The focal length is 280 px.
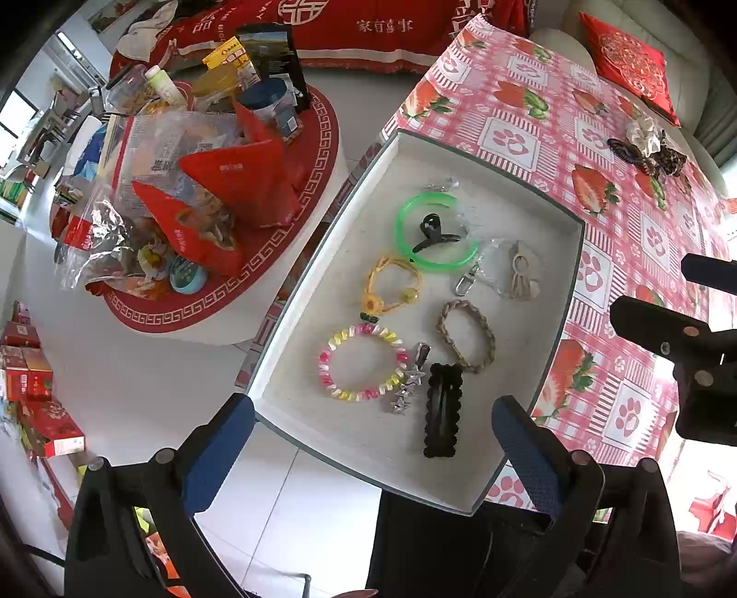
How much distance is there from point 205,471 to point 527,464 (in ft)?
0.331

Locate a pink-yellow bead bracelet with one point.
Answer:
(364,368)

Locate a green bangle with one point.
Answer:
(401, 229)

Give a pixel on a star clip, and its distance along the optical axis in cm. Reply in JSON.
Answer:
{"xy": [410, 382], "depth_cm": 22.5}

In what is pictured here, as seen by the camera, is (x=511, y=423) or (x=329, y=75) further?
(x=329, y=75)

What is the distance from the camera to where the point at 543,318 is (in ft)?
0.756

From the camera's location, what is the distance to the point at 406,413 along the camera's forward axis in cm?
22.5

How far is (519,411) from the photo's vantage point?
0.090m

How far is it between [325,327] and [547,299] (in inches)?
8.21

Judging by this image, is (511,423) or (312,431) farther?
(312,431)

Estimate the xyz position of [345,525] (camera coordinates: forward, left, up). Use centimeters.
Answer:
(72.5, 8.3, -67.7)

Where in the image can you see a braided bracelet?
[465,336]

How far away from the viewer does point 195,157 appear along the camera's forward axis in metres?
0.299

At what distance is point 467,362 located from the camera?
0.743ft

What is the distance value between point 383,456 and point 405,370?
0.254 feet

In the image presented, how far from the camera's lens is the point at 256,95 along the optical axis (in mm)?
389

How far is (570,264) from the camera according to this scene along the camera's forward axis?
22.0 cm

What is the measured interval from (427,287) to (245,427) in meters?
0.186

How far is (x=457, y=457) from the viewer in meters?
0.216

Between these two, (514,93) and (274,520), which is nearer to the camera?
(514,93)

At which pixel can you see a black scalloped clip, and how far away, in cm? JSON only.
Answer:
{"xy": [442, 410], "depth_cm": 21.9}

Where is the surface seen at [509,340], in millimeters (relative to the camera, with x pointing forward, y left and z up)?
(230, -122, -23)

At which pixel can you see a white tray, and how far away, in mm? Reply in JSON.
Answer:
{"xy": [323, 257], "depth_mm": 234}
